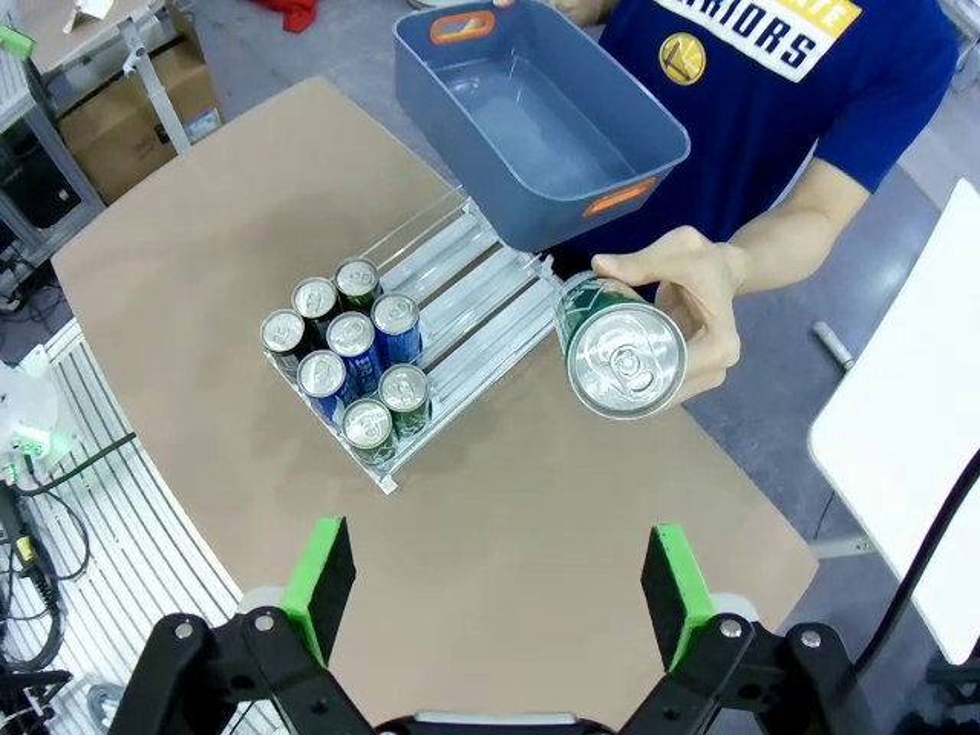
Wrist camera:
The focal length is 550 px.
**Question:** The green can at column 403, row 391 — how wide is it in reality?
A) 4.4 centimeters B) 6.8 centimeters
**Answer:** A

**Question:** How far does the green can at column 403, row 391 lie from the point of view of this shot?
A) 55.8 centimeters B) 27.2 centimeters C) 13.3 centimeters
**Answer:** A

